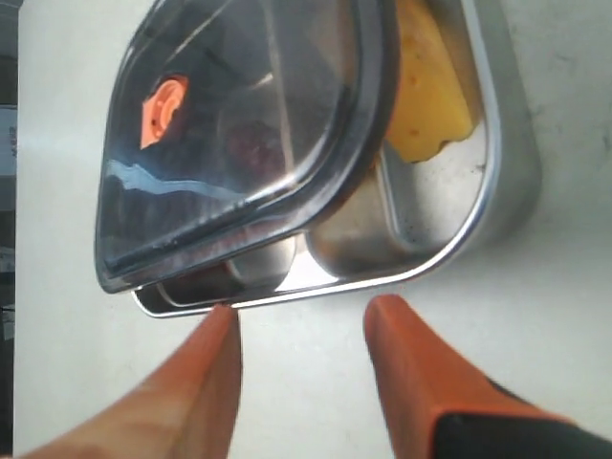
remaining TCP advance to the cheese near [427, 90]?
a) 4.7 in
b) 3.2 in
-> b)
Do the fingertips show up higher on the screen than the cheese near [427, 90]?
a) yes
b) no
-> b)
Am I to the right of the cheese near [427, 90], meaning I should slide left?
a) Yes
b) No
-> b)
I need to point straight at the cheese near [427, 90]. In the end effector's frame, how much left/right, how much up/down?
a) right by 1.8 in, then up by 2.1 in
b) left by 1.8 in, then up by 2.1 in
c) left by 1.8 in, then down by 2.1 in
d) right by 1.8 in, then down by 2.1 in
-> a)
